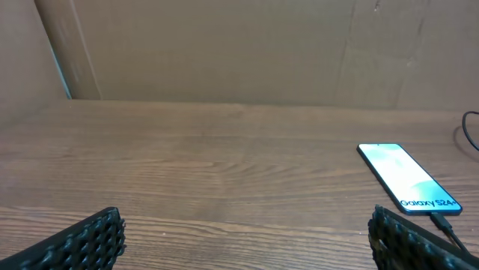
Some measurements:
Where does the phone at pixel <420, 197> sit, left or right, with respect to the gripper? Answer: Right.
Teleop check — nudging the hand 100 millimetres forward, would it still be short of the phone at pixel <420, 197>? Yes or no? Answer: Yes.
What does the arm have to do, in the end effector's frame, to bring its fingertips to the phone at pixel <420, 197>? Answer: Right: 240 millimetres, then down: 143 millimetres, then forward: 182 millimetres.
